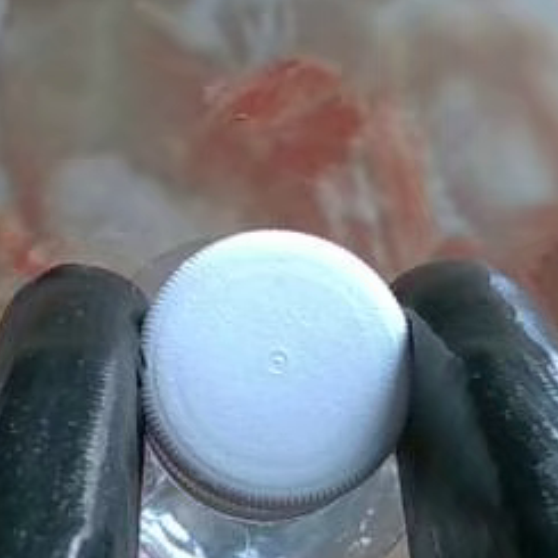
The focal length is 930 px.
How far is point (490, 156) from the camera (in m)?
0.230
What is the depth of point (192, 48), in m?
0.249
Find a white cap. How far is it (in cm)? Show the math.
Location: (274, 342)
Edges: (275, 231), (275, 515)
Span in pixels = 515 - 231 = 284 px
Physical span ≈ 2.9 cm
Distance from the camera = focal length × physical span / span in pixels = 930 × 2.9 / 284 = 9.5 cm
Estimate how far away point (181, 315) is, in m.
0.095
